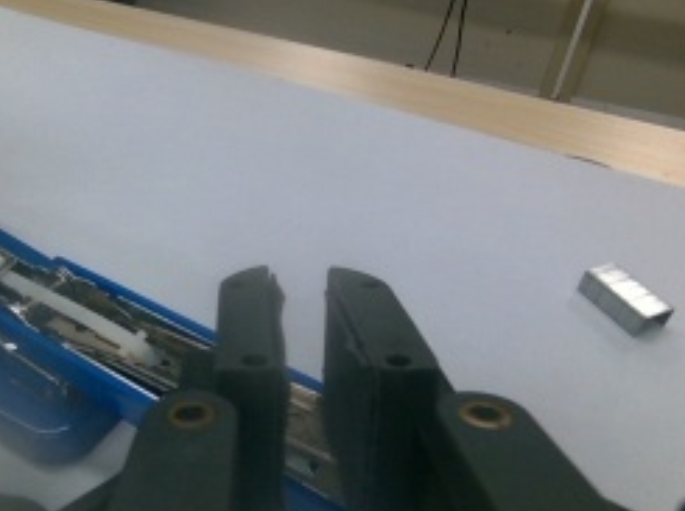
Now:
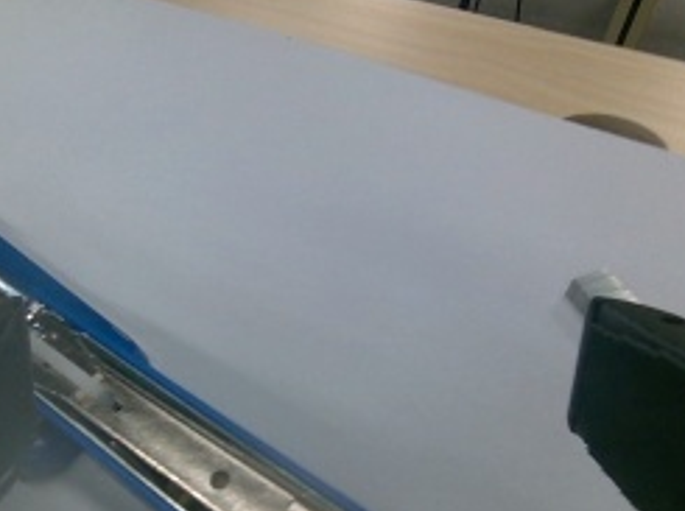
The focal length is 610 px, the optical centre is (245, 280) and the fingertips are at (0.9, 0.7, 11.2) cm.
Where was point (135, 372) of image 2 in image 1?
[182, 329]
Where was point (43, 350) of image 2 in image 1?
[77, 312]
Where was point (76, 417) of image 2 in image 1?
[123, 372]
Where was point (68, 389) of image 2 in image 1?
[108, 348]
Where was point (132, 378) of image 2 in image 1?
[180, 334]
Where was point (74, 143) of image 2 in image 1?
[71, 156]
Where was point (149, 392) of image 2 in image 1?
[201, 346]
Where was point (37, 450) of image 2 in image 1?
[62, 434]
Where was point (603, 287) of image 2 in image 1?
[612, 278]
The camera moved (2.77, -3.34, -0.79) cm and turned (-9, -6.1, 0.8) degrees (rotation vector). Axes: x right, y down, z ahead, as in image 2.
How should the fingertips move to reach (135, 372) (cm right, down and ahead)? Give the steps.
Match in image 1: (182, 329)
Lens distortion: small
Without the rotation = (182, 329) rotated by (9, 6.1, -0.8) degrees = (247, 233)
Parallax in y = 233 − 372 = -139 px
Pixels from centre = 233 − 280 = -47 px
Depth = (focal length × move down − pixels from centre × move ahead) / parallax = (610 × (-3.34) − (-47) × (-0.79)) / (-139) = (-2037.4 − 37.13) / (-139) = -2074.53 / (-139) = 14.9 cm
Right of the camera = (x − centre x) × depth / focal length = (135 − 245) × 14.9 / 610 = -2.7 cm
Down from the camera = (y − centre y) × depth / focal length = (372 − 280) × 14.9 / 610 = 2.2 cm
From the fingertips = (right, down, depth) − fingertips = (-2.7, 2.2, 14.9) − (0.9, 0.7, 11.2) = (-3.6, 1.5, 3.7) cm
Between the fingers? no
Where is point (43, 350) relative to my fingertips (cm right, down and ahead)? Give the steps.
Match in image 1: (77, 312)
Lens distortion: small
Without the rotation = (77, 312) rotated by (9, 6.1, -0.8) degrees = (145, 218)
Parallax in y = 218 − 350 = -132 px
Pixels from centre = 218 − 280 = -62 px
Depth = (focal length × move down − pixels from centre × move ahead) / parallax = (610 × (-3.34) − (-62) × (-0.79)) / (-132) = (-2037.4 − 48.98) / (-132) = -2086.38 / (-132) = 15.8 cm
Right of the camera = (x − centre x) × depth / focal length = (43 − 245) × 15.8 / 610 = -5.2 cm
Down from the camera = (y − centre y) × depth / focal length = (350 − 280) × 15.8 / 610 = 1.8 cm
From the fingertips = (right, down, depth) − fingertips = (-5.2, 1.8, 15.8) − (0.9, 0.7, 11.2) = (-6.1, 1.1, 4.6) cm
Between the fingers? no
